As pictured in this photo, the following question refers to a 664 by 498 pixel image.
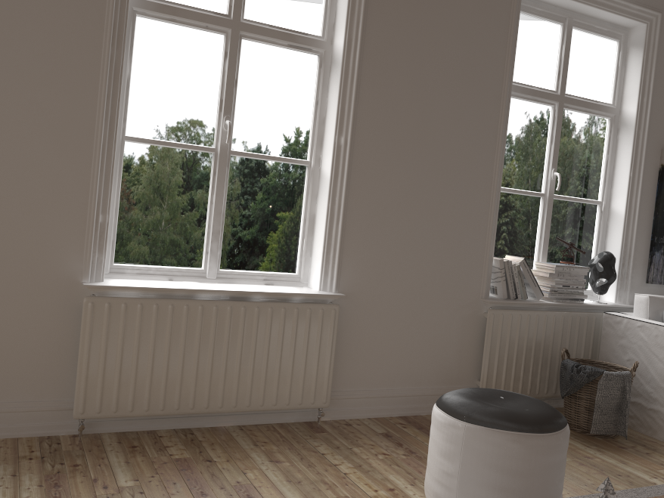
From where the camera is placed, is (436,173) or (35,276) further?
(436,173)

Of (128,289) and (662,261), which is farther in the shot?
(662,261)

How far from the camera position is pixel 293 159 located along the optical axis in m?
3.51

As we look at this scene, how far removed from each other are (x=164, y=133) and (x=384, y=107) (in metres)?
1.13

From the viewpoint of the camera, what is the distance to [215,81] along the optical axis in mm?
3321

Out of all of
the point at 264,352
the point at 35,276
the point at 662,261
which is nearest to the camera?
the point at 35,276

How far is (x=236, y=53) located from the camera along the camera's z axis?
3.31m

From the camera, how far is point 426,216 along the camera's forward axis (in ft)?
12.1

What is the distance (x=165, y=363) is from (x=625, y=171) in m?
3.19

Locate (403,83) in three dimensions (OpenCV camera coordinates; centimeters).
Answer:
(38, -88, 354)

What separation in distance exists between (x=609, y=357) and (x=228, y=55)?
2.83 metres

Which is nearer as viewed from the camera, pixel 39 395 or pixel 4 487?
pixel 4 487

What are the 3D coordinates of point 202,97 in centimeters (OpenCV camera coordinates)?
(-64, -75, 330)

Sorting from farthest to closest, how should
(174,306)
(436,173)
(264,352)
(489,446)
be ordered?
(436,173) → (264,352) → (174,306) → (489,446)

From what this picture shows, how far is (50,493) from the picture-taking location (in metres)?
2.39

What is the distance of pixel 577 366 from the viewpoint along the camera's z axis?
367cm

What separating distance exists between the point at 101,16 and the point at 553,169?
2819mm

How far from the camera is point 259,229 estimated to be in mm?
3490

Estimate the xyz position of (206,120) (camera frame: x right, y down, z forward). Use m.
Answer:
(-0.62, -0.64, 3.32)

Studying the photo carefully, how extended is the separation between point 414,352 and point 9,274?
81.4 inches

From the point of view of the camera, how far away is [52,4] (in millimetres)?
2790

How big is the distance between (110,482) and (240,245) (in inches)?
52.4

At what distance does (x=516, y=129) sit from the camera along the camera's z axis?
4.15m
